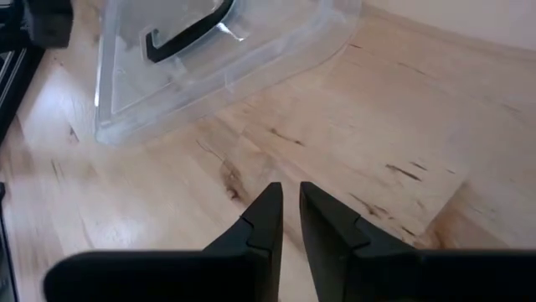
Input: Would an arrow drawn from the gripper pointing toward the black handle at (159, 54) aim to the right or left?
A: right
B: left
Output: B
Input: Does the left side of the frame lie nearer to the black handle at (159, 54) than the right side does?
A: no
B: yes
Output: B
